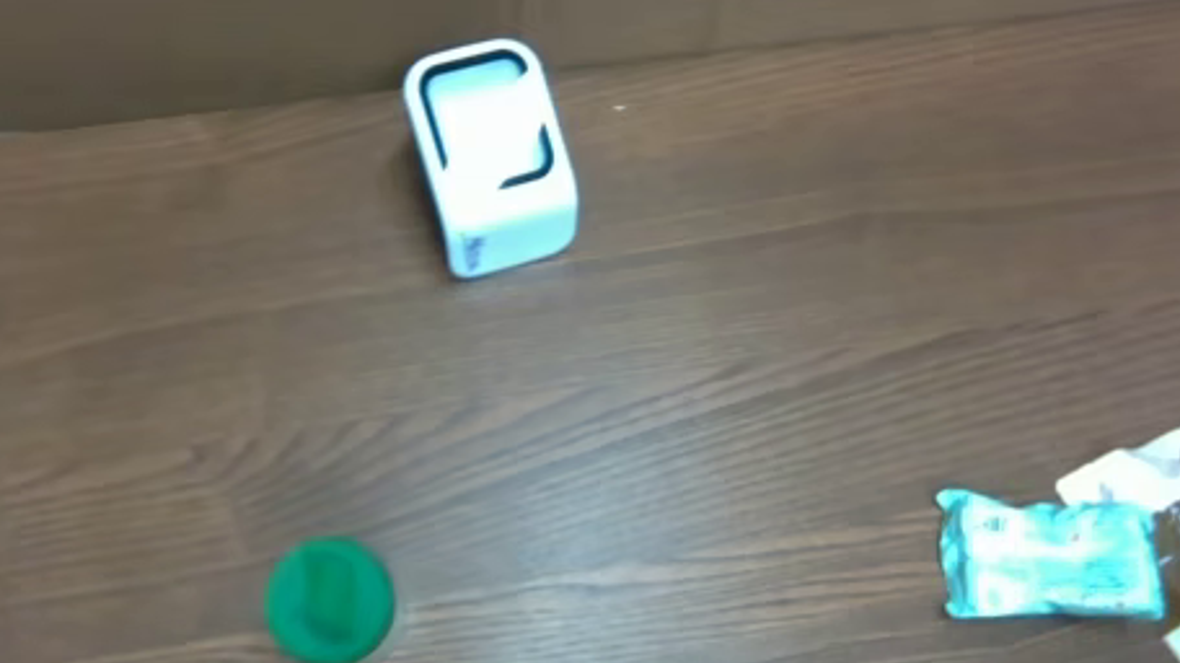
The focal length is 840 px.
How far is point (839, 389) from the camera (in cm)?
57.2
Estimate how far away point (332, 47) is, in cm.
59.1
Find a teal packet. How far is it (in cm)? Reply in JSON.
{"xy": [1044, 560], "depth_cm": 51.9}
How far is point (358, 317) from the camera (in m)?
0.567
